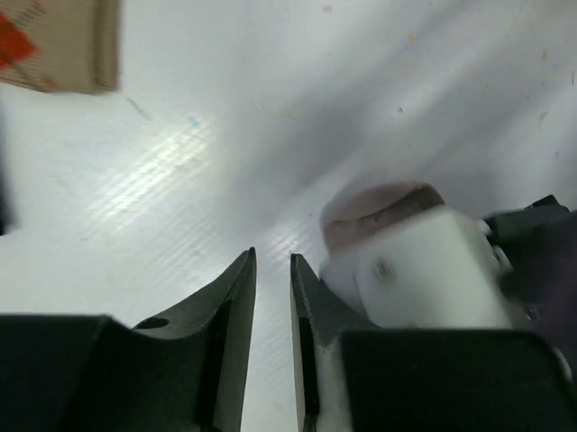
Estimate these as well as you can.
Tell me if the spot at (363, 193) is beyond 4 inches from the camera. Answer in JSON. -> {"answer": true}
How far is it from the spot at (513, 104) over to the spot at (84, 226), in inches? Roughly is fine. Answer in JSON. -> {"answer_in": 11}
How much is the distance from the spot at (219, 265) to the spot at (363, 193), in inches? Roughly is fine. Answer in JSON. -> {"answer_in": 4}
